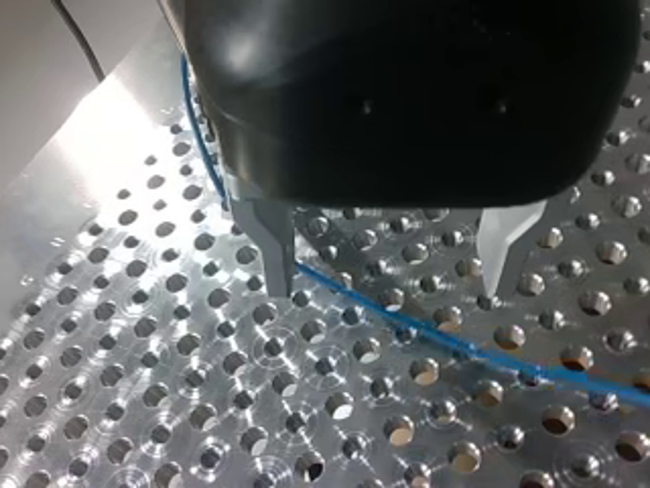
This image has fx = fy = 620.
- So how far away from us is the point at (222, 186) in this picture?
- 256 mm
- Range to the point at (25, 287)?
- 249 mm
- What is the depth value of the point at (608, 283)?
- 191 mm
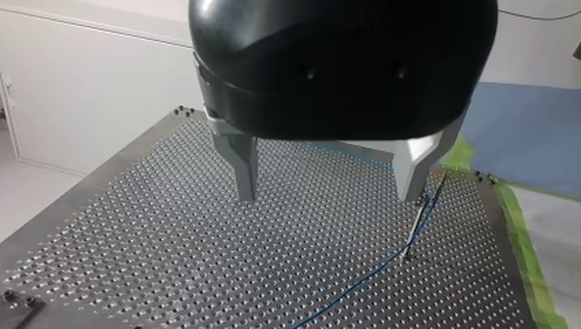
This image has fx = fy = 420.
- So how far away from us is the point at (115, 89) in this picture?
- 1674 mm
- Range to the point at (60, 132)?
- 1851 mm
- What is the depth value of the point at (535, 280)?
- 708 mm
